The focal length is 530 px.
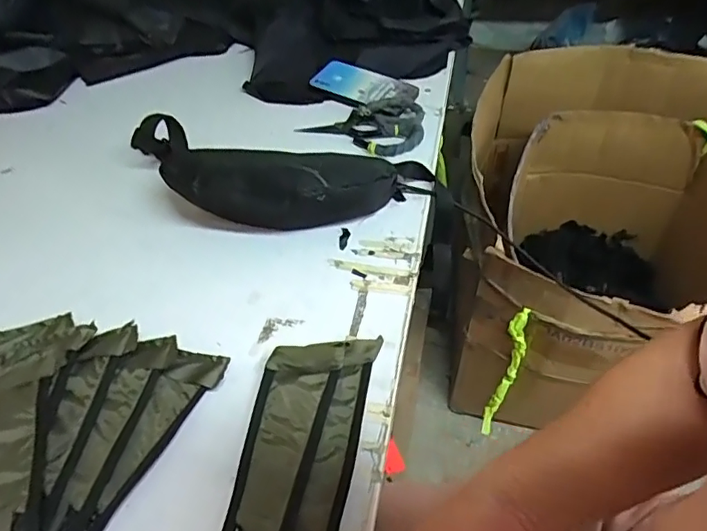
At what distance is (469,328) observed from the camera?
3.119 feet

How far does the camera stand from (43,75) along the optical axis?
886 mm

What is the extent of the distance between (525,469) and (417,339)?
0.825 metres

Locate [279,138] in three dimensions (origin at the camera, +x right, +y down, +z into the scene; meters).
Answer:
(-0.109, -0.186, 0.781)

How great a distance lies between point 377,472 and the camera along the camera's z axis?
1.520 ft

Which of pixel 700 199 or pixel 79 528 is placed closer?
pixel 79 528

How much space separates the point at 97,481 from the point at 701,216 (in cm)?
111.2

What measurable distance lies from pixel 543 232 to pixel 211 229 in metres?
1.025

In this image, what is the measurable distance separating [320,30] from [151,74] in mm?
297

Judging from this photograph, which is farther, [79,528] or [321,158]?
[321,158]

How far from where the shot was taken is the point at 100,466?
468 millimetres

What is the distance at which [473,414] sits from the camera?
1.222 metres

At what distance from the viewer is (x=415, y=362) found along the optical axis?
115.8cm

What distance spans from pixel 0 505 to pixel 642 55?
1273mm

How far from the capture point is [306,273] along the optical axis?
0.608 meters

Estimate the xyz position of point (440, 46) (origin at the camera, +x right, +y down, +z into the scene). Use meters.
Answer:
(0.141, -0.355, 0.861)

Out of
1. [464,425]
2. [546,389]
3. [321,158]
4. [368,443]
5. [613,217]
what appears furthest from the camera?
[613,217]

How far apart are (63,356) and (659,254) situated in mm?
1108

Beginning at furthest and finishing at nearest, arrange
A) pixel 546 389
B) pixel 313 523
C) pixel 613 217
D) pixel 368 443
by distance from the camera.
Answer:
1. pixel 613 217
2. pixel 546 389
3. pixel 368 443
4. pixel 313 523

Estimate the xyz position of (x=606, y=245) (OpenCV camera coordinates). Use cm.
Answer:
(64.0, -5.2, 133.7)

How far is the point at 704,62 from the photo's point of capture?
1109 millimetres

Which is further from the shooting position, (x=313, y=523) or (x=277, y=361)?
(x=277, y=361)

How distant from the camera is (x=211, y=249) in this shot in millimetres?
639
